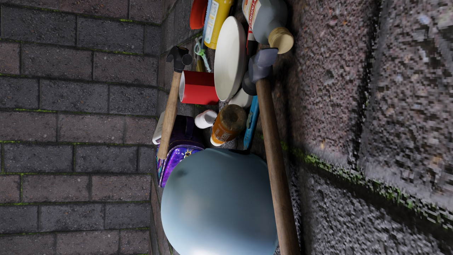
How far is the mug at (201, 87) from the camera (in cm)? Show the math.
Opposite edges: (179, 99), (218, 99)
Physical span parallel to the image plane ≈ 10.7 cm
Apparent span = 218 - 179 = 39 px
Focal length ≈ 320 px
Distance from the camera = focal length * physical span / apparent span = 320 * 10.7 / 39 = 87.8 cm
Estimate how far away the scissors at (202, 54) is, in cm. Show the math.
Opposite edges: (199, 36), (208, 72)
Physical span parallel to the image plane ≈ 11.6 cm
Apparent span = sqrt((208 - 199)^2 + (72 - 36)^2) = 37 px
Distance from the camera = focal length * physical span / apparent span = 320 * 11.6 / 37 = 100.3 cm
